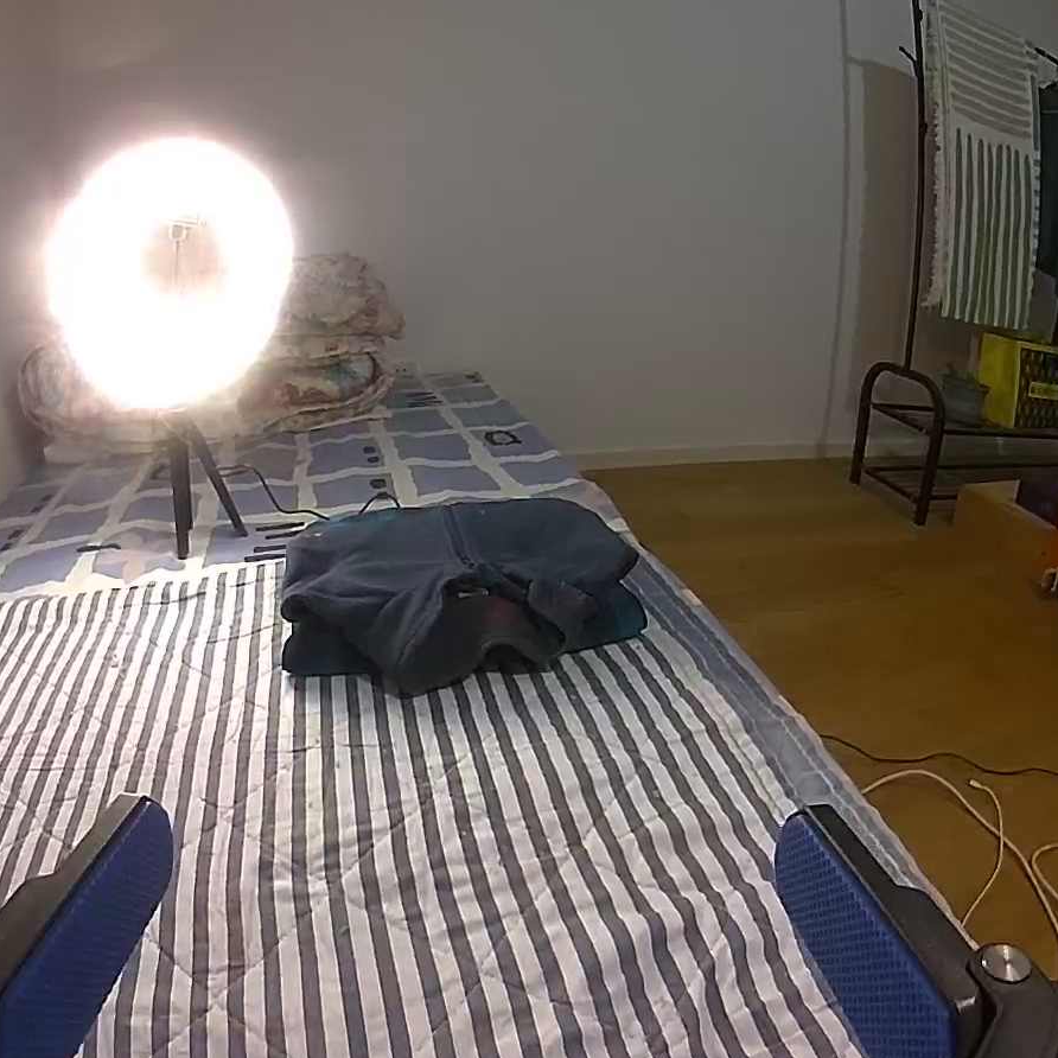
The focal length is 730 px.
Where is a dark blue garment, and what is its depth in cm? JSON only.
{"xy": [426, 590], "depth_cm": 65.3}
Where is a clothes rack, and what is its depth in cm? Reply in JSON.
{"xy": [926, 483], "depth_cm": 190.8}
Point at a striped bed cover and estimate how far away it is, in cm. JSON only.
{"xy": [472, 1007], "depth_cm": 35.7}
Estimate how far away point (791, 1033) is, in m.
0.315
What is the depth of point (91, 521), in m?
1.114
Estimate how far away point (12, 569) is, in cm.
91.7
